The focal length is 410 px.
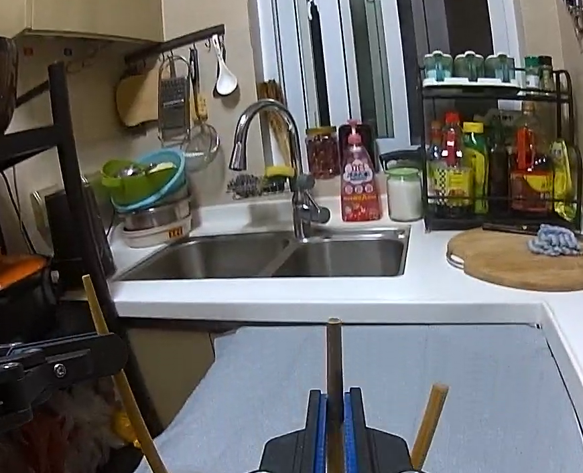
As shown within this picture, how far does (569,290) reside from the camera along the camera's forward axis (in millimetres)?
565

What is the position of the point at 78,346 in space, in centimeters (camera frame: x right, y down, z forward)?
(-9.0, 4.2, 15.1)

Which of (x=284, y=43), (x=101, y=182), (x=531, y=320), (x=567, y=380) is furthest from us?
(x=284, y=43)

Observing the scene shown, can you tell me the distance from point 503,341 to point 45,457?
0.848 meters

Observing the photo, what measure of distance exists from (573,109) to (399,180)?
0.518 m

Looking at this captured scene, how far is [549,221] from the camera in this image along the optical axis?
854 millimetres

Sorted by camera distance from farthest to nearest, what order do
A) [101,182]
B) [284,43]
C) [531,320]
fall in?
[284,43]
[101,182]
[531,320]

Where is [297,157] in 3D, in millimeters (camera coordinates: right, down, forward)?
(12, -206, 1061)

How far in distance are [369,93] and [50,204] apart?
945 millimetres

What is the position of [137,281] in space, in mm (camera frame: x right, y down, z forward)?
(-357, 95, 904)

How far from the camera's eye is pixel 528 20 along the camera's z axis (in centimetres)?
89.5

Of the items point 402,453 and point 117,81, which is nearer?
point 402,453

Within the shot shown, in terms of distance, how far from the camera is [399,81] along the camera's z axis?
1.143 meters

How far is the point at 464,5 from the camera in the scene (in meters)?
1.012

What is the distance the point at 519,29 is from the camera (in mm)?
939

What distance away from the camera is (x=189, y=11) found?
3.851ft

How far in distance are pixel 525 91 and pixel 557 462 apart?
2.872ft

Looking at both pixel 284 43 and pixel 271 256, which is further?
pixel 284 43

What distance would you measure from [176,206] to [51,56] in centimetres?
64.2

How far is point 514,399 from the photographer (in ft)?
1.345

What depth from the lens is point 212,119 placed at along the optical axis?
1252mm

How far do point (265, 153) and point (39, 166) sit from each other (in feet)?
2.242

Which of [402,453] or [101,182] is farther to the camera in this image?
[101,182]
